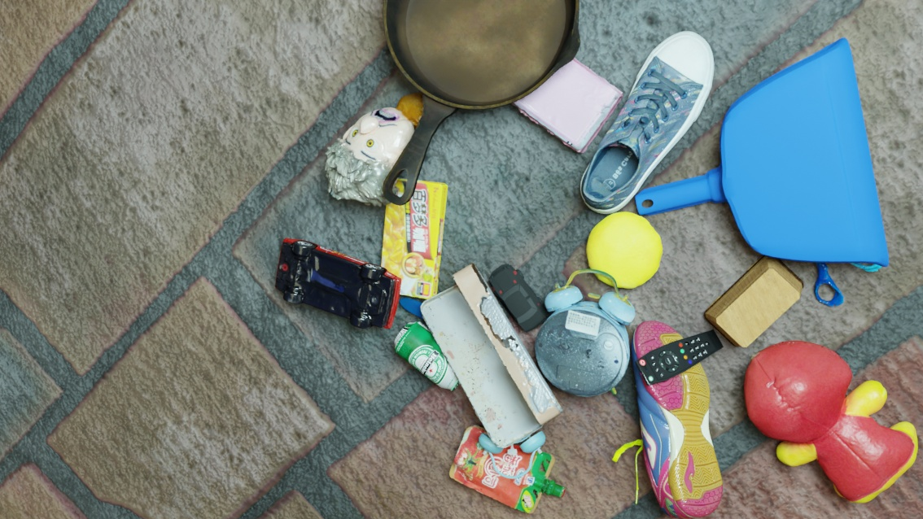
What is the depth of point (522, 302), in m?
0.941
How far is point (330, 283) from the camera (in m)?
0.965
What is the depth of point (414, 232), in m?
0.969
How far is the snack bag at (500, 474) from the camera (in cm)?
100.5
